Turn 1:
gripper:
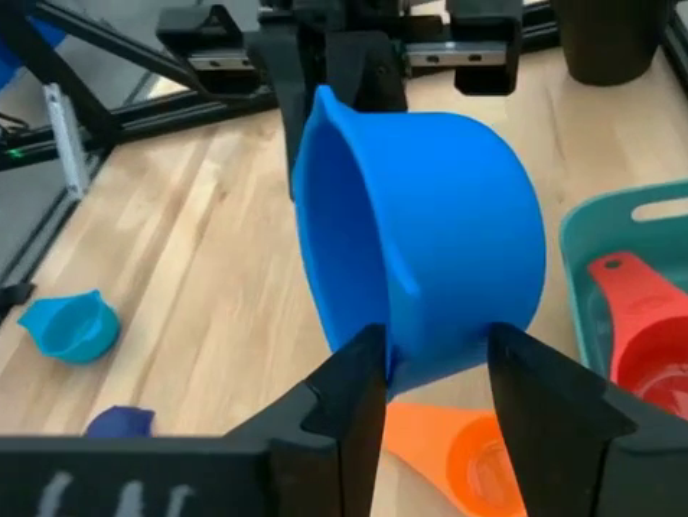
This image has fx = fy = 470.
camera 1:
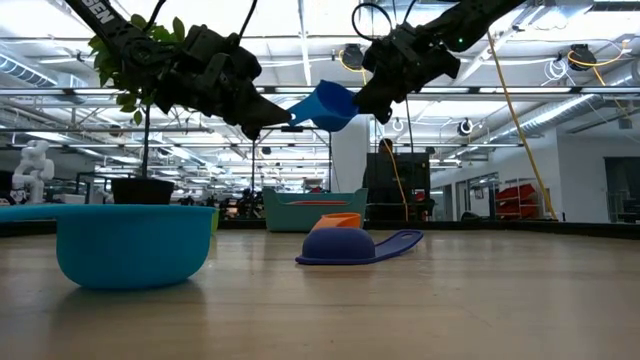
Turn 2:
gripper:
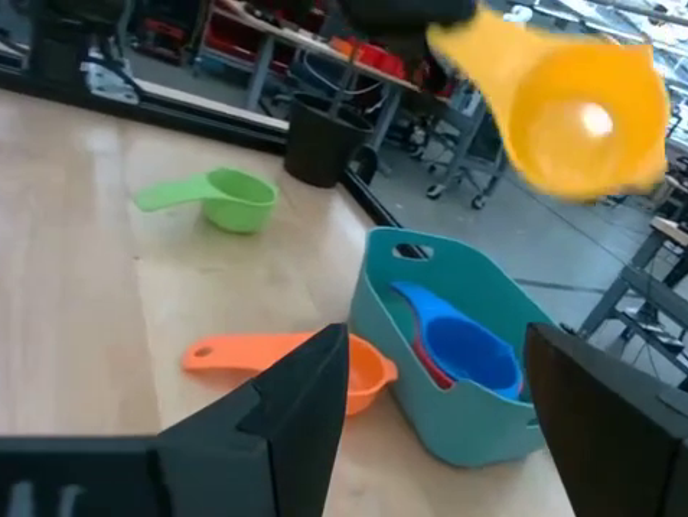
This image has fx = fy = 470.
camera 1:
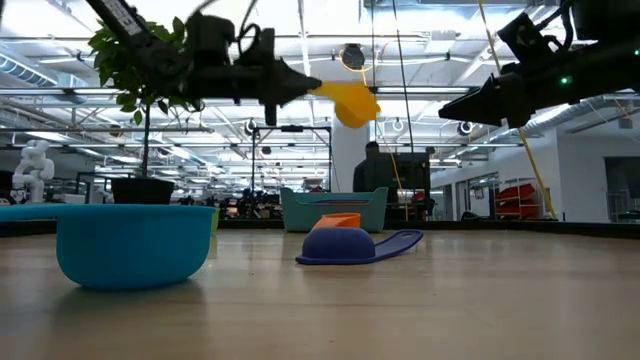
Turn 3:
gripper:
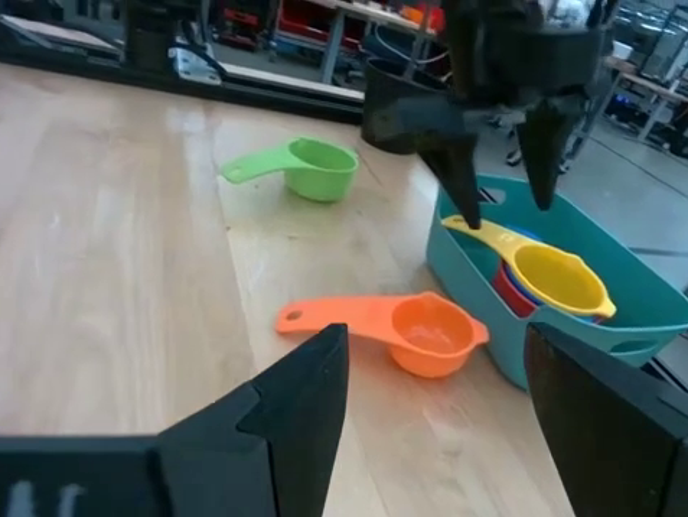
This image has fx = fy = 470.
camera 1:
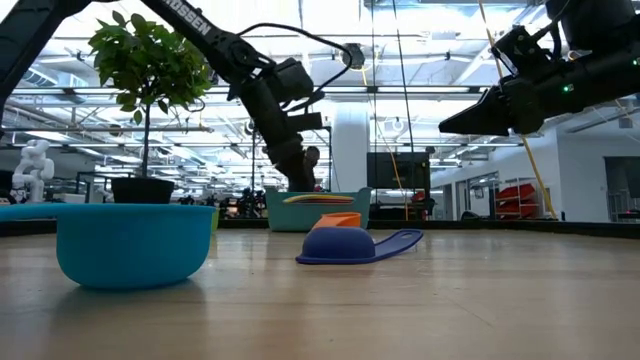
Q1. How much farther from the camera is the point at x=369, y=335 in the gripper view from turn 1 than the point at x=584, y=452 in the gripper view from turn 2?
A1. 2.1 centimetres

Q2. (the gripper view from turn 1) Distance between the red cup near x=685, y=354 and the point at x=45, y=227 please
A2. Approximately 71.3 centimetres

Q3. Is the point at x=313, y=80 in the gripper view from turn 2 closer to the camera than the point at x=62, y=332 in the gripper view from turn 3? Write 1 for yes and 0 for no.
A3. 0

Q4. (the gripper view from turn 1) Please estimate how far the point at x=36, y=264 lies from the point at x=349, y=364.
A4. Approximately 63.9 centimetres

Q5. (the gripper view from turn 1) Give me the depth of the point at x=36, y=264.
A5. Approximately 60.1 centimetres

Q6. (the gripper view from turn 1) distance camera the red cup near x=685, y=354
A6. Approximately 24.7 centimetres

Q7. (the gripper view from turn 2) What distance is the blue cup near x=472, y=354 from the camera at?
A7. Approximately 37.0 centimetres

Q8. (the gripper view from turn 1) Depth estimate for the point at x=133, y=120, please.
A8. Approximately 72.2 centimetres

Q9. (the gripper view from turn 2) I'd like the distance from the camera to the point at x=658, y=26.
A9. Approximately 416.4 centimetres

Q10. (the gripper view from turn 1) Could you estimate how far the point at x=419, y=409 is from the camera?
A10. Approximately 29.6 centimetres

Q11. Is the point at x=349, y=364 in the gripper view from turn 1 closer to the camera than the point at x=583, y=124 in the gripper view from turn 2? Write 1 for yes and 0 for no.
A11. 1

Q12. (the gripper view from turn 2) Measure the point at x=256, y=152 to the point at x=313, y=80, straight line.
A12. Approximately 332.7 centimetres

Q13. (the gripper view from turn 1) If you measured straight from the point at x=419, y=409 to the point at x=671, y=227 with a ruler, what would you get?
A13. Approximately 19.9 centimetres

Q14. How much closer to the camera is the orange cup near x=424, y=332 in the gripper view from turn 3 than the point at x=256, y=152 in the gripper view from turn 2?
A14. 36.3 centimetres

